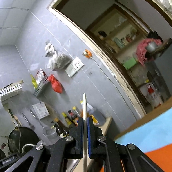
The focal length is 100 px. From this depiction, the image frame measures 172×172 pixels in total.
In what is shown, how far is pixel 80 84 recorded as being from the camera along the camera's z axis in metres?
0.788

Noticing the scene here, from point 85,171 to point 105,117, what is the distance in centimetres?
72.4

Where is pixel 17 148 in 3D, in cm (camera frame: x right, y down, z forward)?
(-47.5, 42.3, 42.1)

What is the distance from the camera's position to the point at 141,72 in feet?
5.381

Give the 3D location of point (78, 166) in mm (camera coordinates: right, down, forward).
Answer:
(-36, 412, 362)

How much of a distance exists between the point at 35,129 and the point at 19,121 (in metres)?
0.176

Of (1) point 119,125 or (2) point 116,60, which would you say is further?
(2) point 116,60

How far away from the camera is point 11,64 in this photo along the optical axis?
91.9 centimetres

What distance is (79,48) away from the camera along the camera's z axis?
0.707 metres

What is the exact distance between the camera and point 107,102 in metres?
0.727

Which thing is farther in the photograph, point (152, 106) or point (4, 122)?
point (152, 106)

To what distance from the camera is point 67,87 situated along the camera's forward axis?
0.852 m

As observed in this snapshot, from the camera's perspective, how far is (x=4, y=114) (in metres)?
0.592

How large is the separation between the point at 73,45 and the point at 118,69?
0.399 meters

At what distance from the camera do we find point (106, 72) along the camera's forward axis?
2.220 ft

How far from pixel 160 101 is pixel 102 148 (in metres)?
1.753

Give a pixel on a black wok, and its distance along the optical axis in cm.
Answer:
[23, 138], 54.6 cm

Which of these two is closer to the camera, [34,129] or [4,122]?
[4,122]

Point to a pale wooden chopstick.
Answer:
(85,105)
